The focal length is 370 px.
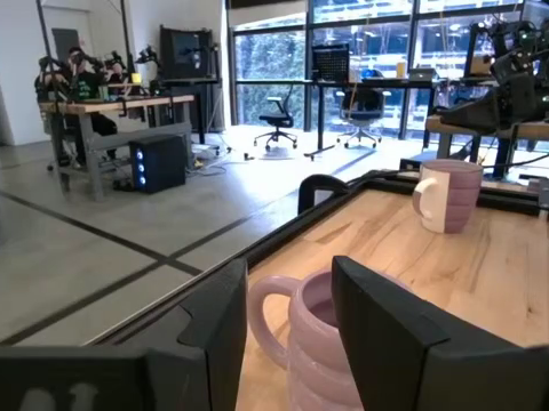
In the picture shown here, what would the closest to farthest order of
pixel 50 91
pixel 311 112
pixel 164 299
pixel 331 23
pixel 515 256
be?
1. pixel 164 299
2. pixel 515 256
3. pixel 50 91
4. pixel 331 23
5. pixel 311 112

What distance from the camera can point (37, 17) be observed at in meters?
4.618

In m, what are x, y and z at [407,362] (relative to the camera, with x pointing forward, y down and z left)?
(0.064, 0.027, -0.023)

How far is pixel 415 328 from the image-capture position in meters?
0.065

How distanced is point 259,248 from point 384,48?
4.442 metres

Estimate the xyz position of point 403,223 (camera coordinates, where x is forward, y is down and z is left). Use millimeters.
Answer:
(638, 30, -216)

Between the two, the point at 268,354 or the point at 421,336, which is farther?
the point at 268,354

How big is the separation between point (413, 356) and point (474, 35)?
353.4 cm

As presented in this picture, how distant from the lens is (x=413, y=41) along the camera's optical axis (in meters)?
4.197

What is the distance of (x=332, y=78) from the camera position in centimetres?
373.6

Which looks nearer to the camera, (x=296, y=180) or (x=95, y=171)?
(x=95, y=171)

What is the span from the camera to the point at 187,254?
220.0 centimetres

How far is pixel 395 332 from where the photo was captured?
68 mm

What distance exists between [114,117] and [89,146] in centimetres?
54.3

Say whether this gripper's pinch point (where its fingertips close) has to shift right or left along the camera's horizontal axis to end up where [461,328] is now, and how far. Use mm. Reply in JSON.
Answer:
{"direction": "right", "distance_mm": 28}

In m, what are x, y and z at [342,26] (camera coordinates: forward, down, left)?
(4.551, -2.170, -0.819)

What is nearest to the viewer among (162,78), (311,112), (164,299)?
(164,299)

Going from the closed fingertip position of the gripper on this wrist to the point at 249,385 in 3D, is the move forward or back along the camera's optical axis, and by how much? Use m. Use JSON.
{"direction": "forward", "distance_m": 0.198}

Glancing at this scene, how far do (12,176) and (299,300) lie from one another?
462.7 cm

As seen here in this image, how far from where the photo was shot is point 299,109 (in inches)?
201.60

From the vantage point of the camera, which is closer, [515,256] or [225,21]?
[515,256]

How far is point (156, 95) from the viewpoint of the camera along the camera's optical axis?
128.30 inches

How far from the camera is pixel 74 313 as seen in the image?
1673 mm

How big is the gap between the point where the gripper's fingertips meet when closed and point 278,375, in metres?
0.244

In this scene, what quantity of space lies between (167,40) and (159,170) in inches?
50.49

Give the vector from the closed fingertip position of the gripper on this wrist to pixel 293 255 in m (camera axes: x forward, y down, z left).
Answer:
(0.417, 0.050, -0.022)

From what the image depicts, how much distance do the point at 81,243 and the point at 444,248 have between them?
2370 millimetres
